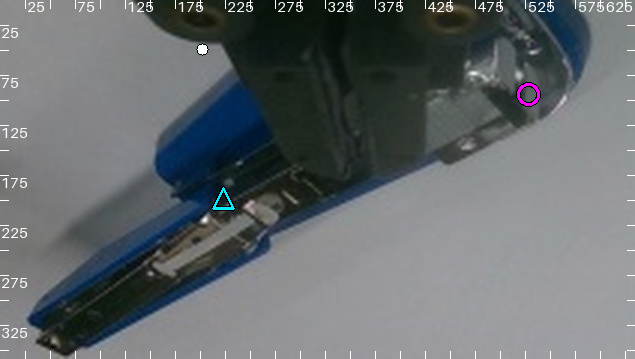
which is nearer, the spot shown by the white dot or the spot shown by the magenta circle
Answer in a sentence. The spot shown by the magenta circle is in front.
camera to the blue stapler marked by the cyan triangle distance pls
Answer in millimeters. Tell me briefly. Around 191 mm.
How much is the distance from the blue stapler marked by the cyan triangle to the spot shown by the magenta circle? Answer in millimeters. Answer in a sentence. That's roughly 98 mm.
